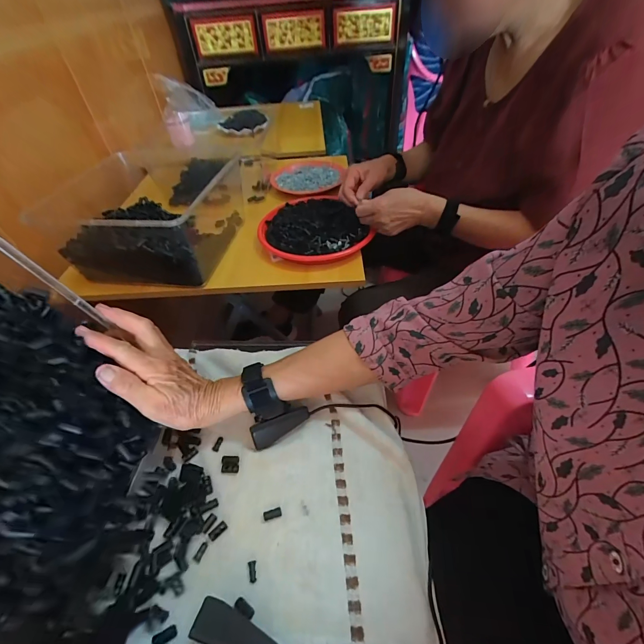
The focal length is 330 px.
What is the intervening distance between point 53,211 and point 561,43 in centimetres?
104.4

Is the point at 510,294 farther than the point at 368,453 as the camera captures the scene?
No

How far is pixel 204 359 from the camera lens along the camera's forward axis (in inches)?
18.94

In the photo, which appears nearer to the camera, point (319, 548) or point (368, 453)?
point (319, 548)

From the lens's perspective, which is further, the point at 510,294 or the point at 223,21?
the point at 223,21

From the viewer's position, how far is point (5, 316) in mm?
302

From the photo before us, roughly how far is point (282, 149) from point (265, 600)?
1610mm

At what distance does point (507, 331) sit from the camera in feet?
0.931

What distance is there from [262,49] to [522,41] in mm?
1233

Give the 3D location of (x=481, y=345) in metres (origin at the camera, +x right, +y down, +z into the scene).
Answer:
(0.148, 0.022, 0.311)

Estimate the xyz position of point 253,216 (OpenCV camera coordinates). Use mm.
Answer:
(-159, -247, 782)

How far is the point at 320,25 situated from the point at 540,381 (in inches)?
63.15

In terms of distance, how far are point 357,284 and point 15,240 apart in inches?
24.15

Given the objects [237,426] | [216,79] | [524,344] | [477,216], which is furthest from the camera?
[216,79]

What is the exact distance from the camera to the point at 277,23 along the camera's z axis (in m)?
1.250

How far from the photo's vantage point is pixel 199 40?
133.1cm

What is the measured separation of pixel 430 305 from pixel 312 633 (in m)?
0.304

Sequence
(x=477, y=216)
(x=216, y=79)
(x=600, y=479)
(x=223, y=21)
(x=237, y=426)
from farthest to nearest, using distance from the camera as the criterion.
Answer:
(x=216, y=79)
(x=223, y=21)
(x=477, y=216)
(x=237, y=426)
(x=600, y=479)

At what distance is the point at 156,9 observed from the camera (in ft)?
4.023

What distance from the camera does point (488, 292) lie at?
0.276 m

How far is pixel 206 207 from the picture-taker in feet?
2.612

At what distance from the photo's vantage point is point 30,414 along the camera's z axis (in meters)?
0.280

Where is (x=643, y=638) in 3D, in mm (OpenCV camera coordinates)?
(199, 196, 207)
